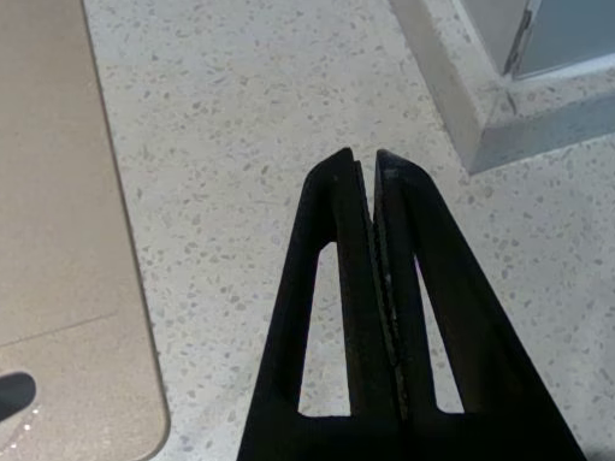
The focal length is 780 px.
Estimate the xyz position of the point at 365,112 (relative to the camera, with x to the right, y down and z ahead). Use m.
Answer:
(0.028, -0.058, 0.378)

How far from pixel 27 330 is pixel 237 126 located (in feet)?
0.44

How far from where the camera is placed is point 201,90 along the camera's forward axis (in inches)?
15.19

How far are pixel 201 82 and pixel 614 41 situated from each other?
19.3 cm

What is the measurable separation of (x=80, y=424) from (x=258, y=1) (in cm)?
22.8

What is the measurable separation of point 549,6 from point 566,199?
4.10 inches

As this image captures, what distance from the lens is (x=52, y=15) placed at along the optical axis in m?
0.40

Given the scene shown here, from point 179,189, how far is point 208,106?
4.6cm

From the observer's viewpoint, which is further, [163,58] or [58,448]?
[163,58]

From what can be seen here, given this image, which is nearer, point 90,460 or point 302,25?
point 90,460

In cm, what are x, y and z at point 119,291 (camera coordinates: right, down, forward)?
(-8.4, 2.7, 34.6)

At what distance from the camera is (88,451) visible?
12.59 inches

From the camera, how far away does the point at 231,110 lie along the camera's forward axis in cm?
38.1

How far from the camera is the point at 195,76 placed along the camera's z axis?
38.9 cm

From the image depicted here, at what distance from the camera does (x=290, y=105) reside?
1.251ft

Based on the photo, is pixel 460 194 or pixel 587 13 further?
pixel 460 194

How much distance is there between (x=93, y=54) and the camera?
1.300 feet

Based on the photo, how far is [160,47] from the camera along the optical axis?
39.6 cm

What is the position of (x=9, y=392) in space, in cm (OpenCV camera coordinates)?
(-12.7, 6.9, 33.0)

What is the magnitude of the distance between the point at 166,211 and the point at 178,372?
0.250 feet

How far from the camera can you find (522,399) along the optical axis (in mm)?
83
